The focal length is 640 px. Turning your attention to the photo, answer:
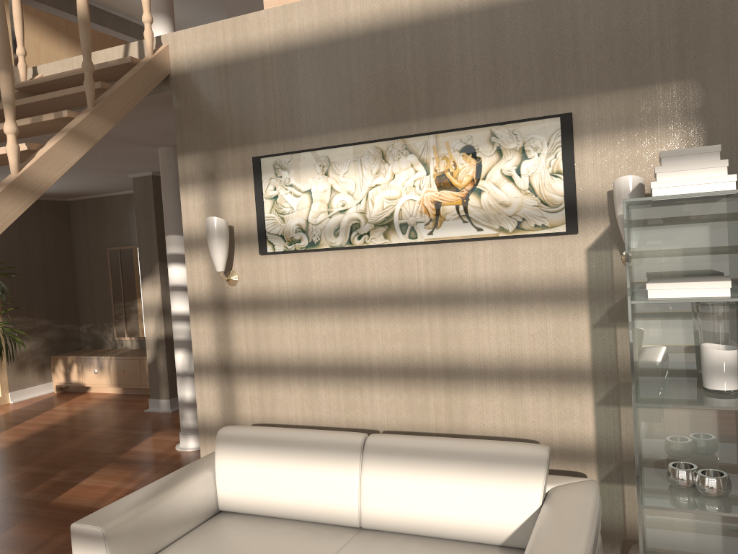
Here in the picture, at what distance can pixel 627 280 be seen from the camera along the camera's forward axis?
1.97m

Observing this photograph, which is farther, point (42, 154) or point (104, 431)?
point (104, 431)

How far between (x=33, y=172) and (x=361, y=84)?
4.76 feet

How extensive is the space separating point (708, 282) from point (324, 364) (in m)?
1.77

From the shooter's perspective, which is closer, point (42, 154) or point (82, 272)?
point (42, 154)

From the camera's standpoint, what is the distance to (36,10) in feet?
16.6

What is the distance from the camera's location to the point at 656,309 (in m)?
2.26

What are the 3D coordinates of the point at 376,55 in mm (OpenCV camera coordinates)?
(34, -1010, 2914)

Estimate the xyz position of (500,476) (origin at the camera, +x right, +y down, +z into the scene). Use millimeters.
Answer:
(481, 728, 2336)

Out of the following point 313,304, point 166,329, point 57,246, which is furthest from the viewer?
point 57,246

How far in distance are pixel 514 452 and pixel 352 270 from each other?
114 centimetres

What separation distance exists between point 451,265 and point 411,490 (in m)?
0.97

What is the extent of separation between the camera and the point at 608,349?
8.53ft

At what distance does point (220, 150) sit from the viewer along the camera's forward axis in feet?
10.8

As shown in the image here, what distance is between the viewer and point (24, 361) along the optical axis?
7.57m

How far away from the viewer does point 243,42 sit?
10.5 feet

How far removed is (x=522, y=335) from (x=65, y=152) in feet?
6.91

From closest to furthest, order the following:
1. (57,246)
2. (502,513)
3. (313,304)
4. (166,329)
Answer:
(502,513) < (313,304) < (166,329) < (57,246)

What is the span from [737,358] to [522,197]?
1.03 metres

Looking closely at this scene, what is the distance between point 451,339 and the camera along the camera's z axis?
2.86 metres

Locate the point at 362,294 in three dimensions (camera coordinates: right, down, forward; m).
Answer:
(-0.03, 0.08, 3.02)

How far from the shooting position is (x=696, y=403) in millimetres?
1940

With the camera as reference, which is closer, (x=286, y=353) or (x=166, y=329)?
(x=286, y=353)
